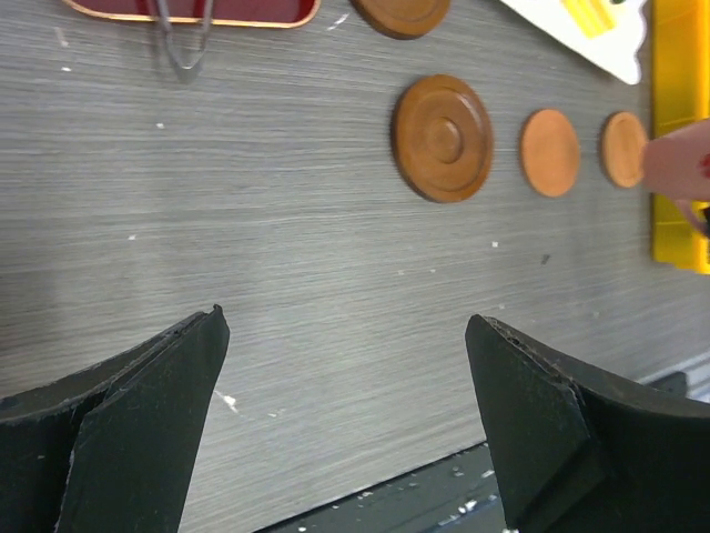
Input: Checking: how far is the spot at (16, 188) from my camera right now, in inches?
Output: 9.4
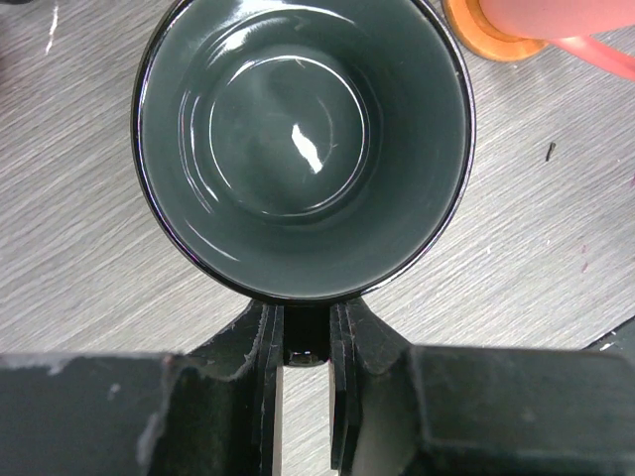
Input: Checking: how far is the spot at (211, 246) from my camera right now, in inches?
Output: 4.3
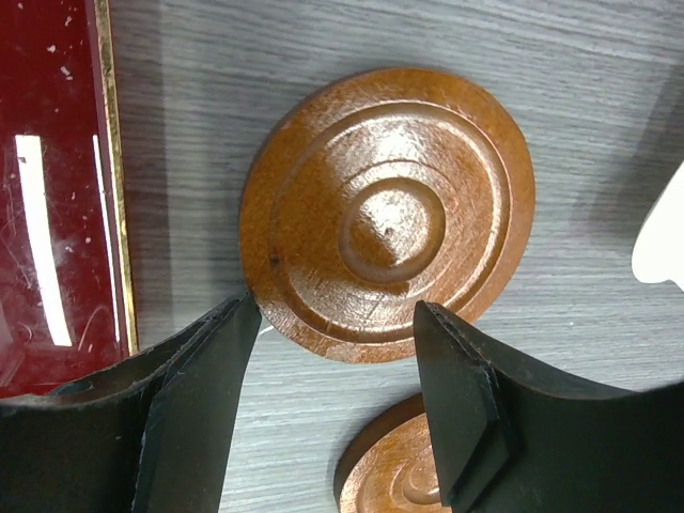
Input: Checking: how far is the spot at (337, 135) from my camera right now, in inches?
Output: 5.0
